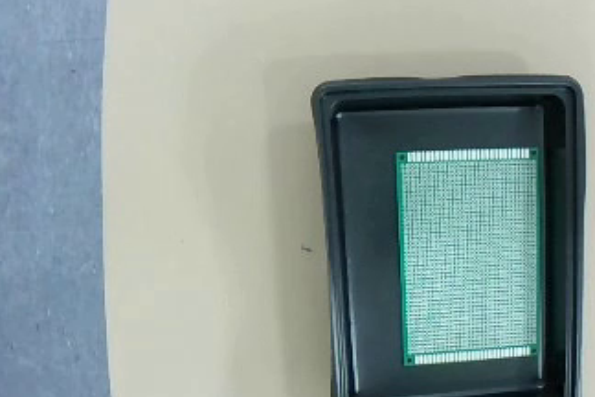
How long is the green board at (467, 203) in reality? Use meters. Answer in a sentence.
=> Physically, the green board at (467, 203) is about 0.119 metres in length.
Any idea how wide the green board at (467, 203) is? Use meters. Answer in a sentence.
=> The real width of the green board at (467, 203) is roughly 0.079 metres.
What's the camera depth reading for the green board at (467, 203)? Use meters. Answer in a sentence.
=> Relative to the camera, the green board at (467, 203) sits at a depth of 0.353 metres.
